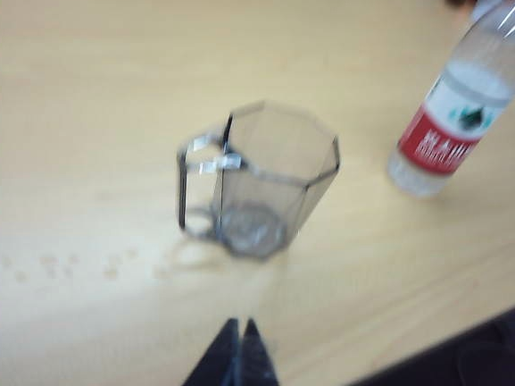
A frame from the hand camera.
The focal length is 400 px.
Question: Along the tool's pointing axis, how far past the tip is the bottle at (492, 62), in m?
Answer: 0.272 meters

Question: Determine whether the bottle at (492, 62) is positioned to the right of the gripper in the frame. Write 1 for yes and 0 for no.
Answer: 1

